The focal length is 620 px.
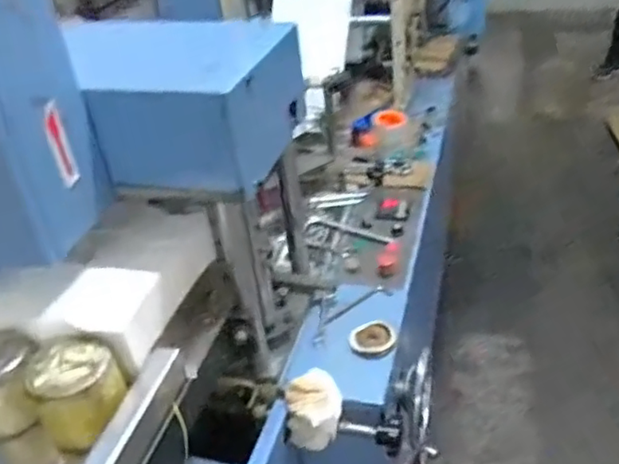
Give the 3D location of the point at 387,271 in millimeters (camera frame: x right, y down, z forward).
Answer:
(153, 78, 1213)

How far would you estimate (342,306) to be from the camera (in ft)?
3.669

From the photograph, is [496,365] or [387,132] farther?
[496,365]

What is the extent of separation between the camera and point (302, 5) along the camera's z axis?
1827 mm

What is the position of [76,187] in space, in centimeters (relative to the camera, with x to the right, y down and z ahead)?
(-28.6, -5.5, 76.9)

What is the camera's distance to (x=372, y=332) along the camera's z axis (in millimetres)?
1047

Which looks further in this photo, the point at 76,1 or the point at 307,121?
the point at 76,1

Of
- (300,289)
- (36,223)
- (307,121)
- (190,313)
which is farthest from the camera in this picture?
(307,121)

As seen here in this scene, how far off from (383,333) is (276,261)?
286mm

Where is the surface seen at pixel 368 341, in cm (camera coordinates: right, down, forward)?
(9.8, 18.2, 102.7)

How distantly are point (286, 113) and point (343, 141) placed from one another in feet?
2.405

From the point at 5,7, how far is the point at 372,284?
75.9 centimetres

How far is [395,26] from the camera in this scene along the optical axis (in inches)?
67.45

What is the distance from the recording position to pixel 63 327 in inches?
29.71

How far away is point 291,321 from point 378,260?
243 millimetres

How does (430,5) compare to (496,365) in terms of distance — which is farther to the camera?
(430,5)

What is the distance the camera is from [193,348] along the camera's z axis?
86.3 cm

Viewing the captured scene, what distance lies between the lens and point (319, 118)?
1397mm

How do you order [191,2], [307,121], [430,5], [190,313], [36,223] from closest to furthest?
[36,223]
[190,313]
[307,121]
[191,2]
[430,5]

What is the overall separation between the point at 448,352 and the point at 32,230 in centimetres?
158.2

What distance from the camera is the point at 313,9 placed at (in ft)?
5.982

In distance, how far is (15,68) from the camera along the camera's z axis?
26.10 inches

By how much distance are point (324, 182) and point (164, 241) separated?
1.991 feet
